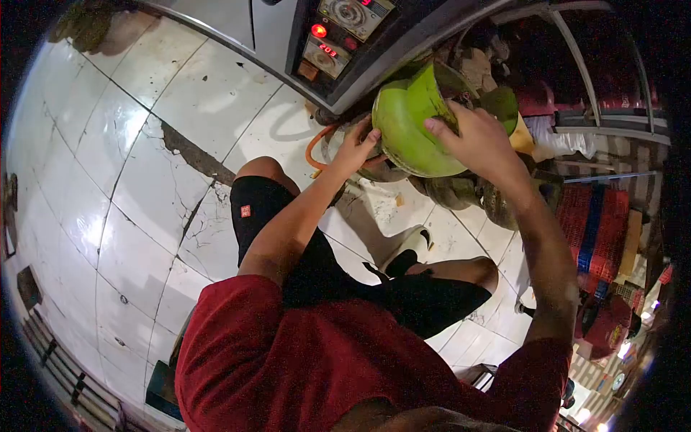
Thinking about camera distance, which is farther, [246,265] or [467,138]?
[246,265]

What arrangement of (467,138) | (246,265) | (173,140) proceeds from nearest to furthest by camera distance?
(467,138) → (246,265) → (173,140)

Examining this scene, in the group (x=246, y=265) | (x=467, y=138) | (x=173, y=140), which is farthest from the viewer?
(x=173, y=140)

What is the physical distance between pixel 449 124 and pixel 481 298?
448 millimetres

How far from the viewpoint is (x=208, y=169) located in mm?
663

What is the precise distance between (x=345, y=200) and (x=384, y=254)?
0.283 meters

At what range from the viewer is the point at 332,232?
31.58 inches

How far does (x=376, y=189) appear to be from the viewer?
84.6cm

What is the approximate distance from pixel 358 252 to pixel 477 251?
76.9cm

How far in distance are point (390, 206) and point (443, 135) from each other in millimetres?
615

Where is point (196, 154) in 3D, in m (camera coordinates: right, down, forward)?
(-0.501, -0.197, 0.638)

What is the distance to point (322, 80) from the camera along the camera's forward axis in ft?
1.543

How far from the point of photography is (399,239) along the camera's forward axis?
2.953ft

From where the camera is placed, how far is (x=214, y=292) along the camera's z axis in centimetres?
25.2

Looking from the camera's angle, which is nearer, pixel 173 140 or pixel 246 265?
pixel 246 265

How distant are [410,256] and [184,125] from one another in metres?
1.005

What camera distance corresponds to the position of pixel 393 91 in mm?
357

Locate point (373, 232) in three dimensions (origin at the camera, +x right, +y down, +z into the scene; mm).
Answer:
(132, 87, 872)

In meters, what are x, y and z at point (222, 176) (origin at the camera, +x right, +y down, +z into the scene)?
(-0.401, -0.117, 0.680)

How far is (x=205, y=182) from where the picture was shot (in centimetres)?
66.7

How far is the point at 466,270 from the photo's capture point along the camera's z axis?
1.638 feet

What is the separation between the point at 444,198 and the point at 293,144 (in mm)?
580
